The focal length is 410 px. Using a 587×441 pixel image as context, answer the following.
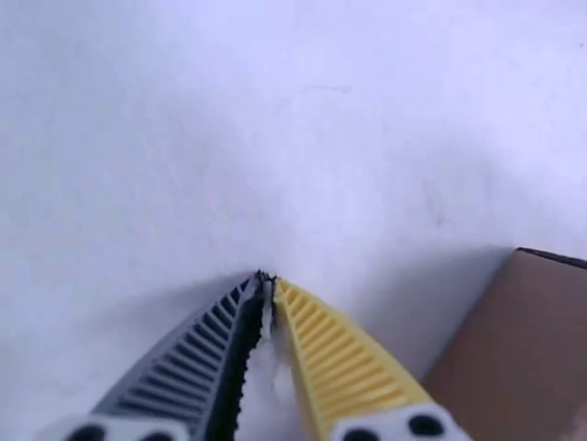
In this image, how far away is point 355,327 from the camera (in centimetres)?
10.6

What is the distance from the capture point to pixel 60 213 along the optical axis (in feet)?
0.434

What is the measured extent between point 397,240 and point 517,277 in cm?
4.1

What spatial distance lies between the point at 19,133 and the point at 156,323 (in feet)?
0.240

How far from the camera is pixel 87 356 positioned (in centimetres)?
14.0

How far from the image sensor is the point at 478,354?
0.138 metres

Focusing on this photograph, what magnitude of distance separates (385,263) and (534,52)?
0.088m

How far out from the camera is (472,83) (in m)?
0.142

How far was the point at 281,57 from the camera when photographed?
0.132m

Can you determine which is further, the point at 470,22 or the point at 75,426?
the point at 470,22

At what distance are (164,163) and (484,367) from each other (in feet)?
0.399

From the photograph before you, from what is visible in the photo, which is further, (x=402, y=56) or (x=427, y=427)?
(x=402, y=56)

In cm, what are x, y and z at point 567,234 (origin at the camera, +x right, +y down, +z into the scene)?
(10.1, 0.4, 15.3)

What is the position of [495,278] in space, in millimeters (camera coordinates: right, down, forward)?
(73, 20, 151)

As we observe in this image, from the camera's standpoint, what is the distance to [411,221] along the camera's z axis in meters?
0.146

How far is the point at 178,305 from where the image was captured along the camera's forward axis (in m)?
0.140

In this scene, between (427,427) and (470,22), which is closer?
(427,427)

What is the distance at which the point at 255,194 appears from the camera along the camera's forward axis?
13.8 cm

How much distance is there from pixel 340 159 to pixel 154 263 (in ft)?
0.233

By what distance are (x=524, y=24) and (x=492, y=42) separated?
0.013 m

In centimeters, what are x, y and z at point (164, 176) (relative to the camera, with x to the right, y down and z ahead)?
(-4.2, -1.5, 13.4)
